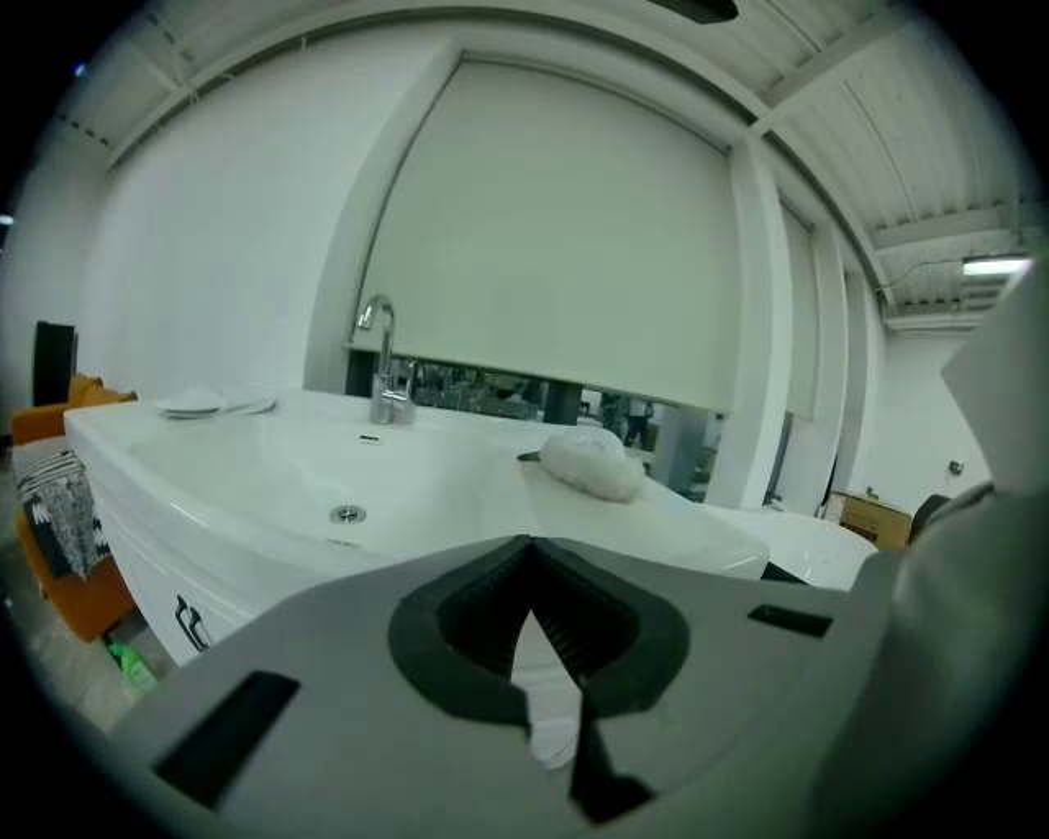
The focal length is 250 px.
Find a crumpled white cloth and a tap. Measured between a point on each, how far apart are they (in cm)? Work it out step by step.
Crumpled white cloth: pixel (592, 464), depth ≈ 35.0 cm
Tap: pixel (382, 353), depth ≈ 48.2 cm
Gap in the image plane ≈ 45.6 cm
Depth gap = 48.2 - 35.0 = 13.2 cm
Distance = sqrt(gap in the image plane^2 + depth gap^2) = sqrt(45.6^2 + 13.2^2) = 47.5 cm
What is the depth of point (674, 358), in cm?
86.8
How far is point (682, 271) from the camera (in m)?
0.82
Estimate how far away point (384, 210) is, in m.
0.63
